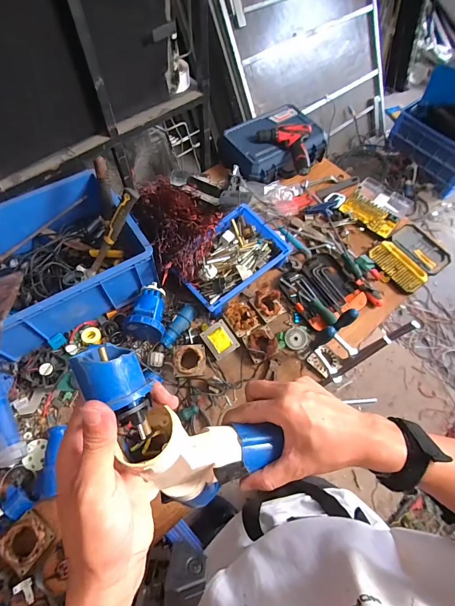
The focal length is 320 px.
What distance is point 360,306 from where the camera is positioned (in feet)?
3.142

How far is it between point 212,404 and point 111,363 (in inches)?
25.48

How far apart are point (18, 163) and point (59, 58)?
0.935 feet

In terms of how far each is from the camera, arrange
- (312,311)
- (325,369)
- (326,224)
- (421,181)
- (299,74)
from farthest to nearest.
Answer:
1. (421,181)
2. (299,74)
3. (326,224)
4. (312,311)
5. (325,369)

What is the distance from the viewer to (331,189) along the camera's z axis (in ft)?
3.895

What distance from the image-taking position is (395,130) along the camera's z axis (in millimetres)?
2353

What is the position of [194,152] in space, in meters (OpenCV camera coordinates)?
(-0.160, -0.736, 1.568)

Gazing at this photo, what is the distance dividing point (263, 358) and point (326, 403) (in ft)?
1.756

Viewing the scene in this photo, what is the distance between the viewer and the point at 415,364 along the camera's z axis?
1715 millimetres

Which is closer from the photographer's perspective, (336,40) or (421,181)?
(336,40)

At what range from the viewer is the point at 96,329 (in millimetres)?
860

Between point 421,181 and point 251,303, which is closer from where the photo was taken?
point 251,303

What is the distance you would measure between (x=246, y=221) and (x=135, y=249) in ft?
1.116

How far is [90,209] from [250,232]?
0.492 m

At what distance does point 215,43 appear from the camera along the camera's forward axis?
1.650m

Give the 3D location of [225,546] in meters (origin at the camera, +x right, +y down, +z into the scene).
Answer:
(-0.004, 0.378, 0.496)

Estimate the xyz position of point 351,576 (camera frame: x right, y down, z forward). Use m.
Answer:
(0.116, 0.255, 0.299)

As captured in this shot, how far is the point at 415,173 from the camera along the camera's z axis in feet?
7.611

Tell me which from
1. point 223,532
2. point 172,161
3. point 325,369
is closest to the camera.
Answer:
point 223,532

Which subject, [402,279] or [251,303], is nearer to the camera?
[251,303]

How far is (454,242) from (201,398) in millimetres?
2326

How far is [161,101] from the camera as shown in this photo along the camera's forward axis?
1.089 metres

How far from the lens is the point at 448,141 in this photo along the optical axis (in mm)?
2163
